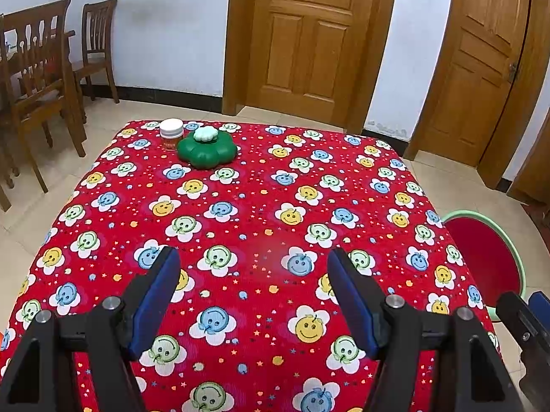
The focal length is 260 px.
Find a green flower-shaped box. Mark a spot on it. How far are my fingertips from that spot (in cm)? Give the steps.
Where the fingertips would meet: at (256, 250), depth ≈ 13.1 cm
Green flower-shaped box: at (214, 153), depth ≈ 38.2 cm
Forward = object depth - fingertip depth = 38.2 - 13.1 = 25.1 cm
Right of the fingertips ≈ -6.4 cm
Down from the fingertips ≈ -8.0 cm
Total distance = sqrt(forward^2 + right^2 + down^2) = sqrt(25.1^2 + (-6.4)^2 + (-8.0)^2) = 27.1 cm
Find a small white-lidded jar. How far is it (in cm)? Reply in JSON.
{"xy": [170, 128], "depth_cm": 39.4}
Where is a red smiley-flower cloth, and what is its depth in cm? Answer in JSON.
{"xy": [254, 361], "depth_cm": 17.8}
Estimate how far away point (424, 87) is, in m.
1.285
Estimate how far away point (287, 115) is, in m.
1.876
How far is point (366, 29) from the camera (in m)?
1.346
